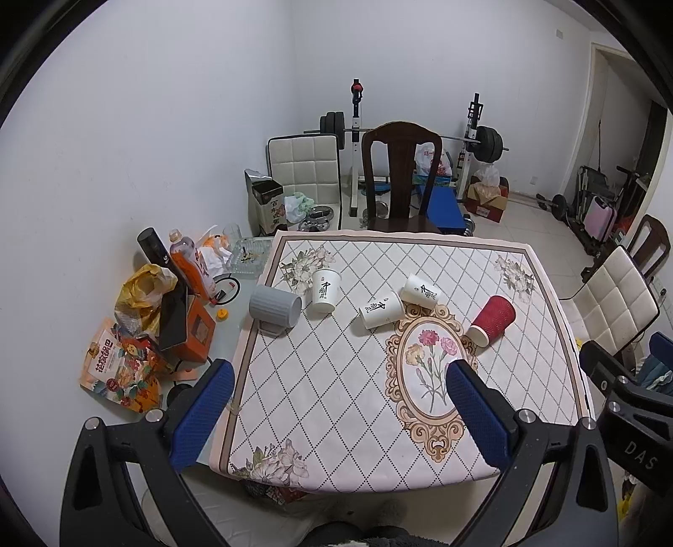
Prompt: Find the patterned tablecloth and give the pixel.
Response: (337, 399)

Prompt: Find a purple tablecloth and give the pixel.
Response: purple tablecloth not found

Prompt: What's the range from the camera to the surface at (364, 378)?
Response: 0.520 m

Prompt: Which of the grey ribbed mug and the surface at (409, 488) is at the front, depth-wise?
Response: the surface at (409, 488)

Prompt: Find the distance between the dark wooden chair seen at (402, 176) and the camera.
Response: 1.255 m

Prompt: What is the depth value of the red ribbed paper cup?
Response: 0.510 m

